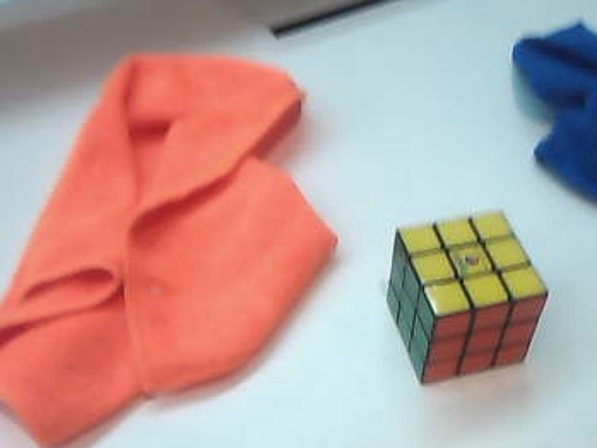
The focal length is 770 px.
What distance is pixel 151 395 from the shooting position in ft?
1.239

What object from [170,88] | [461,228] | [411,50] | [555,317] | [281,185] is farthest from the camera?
[411,50]

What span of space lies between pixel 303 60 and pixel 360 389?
277 millimetres

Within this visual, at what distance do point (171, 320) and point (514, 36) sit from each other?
0.364 metres

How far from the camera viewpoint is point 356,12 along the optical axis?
0.615 metres

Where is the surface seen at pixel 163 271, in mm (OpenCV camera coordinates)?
(-68, 24, 407)

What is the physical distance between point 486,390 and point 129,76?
289mm

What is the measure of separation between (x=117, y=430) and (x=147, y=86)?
8.91 inches

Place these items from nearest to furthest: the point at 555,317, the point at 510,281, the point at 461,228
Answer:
the point at 510,281
the point at 461,228
the point at 555,317

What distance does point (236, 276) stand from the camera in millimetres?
407

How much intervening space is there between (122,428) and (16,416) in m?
0.049

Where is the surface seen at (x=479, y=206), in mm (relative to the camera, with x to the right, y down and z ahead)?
(111, -11, 467)

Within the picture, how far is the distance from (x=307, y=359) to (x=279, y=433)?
0.042 metres

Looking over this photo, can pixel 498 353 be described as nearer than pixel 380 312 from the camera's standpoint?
Yes

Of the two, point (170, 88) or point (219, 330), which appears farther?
point (170, 88)

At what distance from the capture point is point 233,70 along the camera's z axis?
51.1 centimetres

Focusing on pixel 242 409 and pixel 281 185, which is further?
pixel 281 185

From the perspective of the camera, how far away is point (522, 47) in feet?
1.878

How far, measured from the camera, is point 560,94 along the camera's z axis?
0.502 m

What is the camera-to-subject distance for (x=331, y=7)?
2.033 feet

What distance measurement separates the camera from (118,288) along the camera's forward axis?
0.390 metres

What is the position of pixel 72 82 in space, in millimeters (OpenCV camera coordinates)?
(-148, -93, 548)

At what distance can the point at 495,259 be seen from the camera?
359 millimetres
